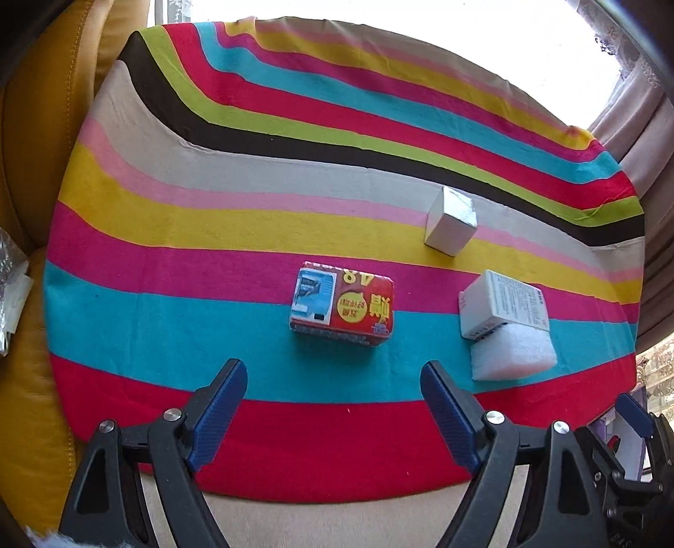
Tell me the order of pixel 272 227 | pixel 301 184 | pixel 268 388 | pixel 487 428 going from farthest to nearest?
pixel 301 184 > pixel 272 227 > pixel 268 388 > pixel 487 428

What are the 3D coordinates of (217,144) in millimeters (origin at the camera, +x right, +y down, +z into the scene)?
(-122, -150, 220)

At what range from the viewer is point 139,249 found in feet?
0.52

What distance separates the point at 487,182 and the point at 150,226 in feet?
1.30

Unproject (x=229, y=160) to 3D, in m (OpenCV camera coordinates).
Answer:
(-0.103, -0.126, 0.218)

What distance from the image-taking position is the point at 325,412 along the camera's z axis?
136mm

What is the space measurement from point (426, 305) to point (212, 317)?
5.82 inches

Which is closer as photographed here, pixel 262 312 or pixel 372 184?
pixel 262 312

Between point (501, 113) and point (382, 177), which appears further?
point (501, 113)

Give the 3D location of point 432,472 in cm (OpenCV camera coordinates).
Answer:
(6.1, 11.4, 12.3)

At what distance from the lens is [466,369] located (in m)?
0.16

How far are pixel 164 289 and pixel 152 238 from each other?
0.05 metres

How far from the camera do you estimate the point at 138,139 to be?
0.16 metres

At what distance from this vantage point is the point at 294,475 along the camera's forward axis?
11.5 cm

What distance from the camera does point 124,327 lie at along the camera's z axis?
0.13 metres

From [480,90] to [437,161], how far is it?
0.858 ft

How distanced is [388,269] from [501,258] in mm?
135

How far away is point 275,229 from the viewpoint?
191mm

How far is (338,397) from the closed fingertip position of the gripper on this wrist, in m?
0.03

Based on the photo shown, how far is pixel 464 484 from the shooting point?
0.387ft

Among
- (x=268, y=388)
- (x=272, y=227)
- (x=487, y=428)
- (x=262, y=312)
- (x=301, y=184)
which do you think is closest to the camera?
(x=487, y=428)

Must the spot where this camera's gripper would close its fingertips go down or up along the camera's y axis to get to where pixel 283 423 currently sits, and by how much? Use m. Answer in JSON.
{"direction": "down", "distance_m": 0.041}

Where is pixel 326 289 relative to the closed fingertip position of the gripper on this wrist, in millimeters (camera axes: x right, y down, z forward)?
(-4, -34, 11)

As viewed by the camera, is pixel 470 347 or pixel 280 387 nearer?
pixel 280 387

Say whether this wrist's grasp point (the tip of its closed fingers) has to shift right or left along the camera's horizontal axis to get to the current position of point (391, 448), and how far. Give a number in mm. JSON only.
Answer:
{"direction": "right", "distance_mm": 34}

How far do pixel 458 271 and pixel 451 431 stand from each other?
15.4 centimetres

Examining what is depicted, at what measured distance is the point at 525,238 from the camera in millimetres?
250
